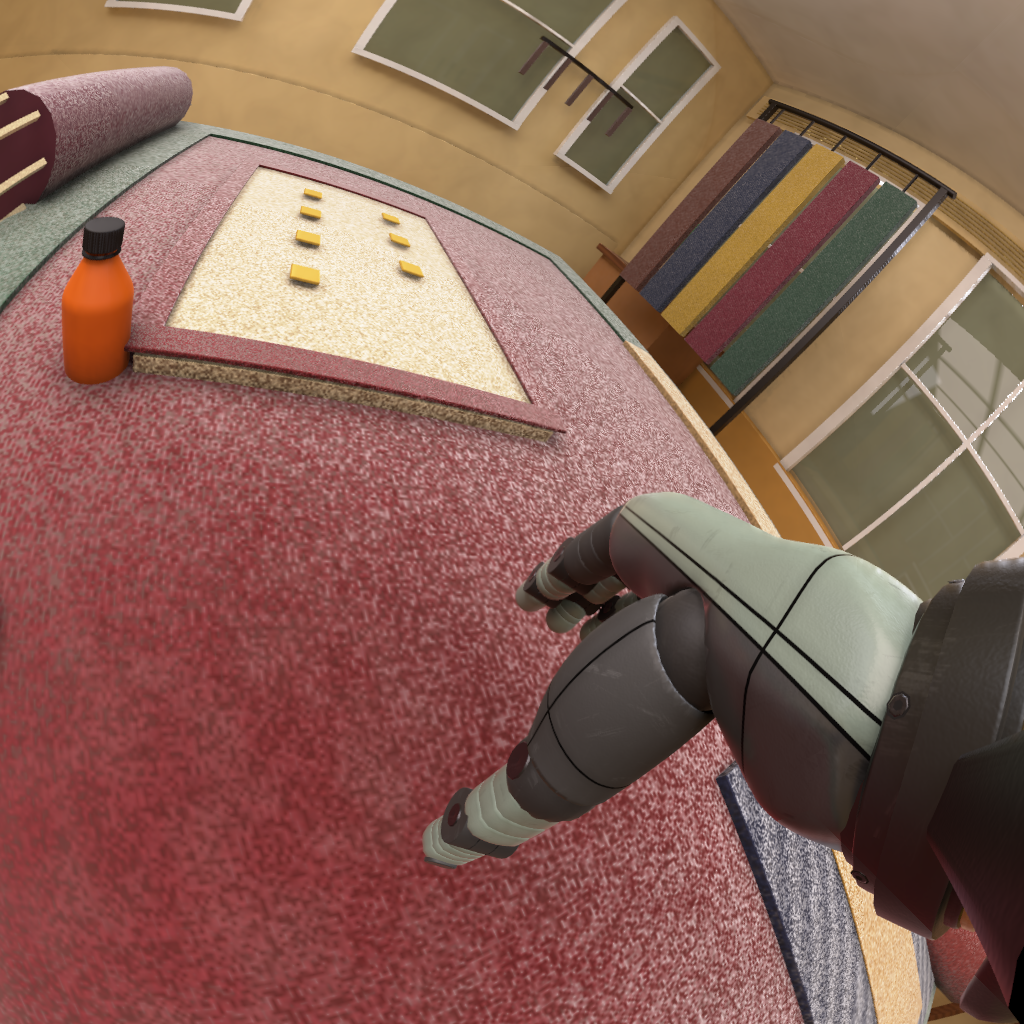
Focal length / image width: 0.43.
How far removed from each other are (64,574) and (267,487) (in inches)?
6.53

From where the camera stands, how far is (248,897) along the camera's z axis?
13.3 cm

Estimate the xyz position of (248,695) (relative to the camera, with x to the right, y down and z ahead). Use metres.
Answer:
(-0.150, 0.105, 0.206)

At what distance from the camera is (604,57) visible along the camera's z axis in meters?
1.873

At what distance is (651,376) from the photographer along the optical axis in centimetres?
113.3

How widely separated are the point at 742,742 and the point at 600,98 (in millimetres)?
3660

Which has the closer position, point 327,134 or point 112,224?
point 112,224

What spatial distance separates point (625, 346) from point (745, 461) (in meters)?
1.714

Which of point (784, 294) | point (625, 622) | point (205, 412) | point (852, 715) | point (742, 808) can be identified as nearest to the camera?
point (852, 715)

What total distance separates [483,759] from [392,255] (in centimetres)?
75.2

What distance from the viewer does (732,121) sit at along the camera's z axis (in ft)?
7.932

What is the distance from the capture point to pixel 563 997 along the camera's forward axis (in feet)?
0.530

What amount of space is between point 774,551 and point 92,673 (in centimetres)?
30.2

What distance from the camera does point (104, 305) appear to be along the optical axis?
0.655 feet

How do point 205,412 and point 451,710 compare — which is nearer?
point 451,710

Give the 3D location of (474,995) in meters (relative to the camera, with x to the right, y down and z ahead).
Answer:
(-0.022, 0.285, 0.146)

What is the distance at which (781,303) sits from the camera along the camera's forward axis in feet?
5.017

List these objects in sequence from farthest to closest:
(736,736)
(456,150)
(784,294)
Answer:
(456,150) → (784,294) → (736,736)

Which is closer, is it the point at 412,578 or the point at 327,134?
the point at 412,578

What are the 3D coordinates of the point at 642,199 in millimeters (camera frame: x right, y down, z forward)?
(1128, -2700, 3035)

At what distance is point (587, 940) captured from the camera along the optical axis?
0.200 metres

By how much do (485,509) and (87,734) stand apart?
0.369 meters

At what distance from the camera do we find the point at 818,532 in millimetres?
2094
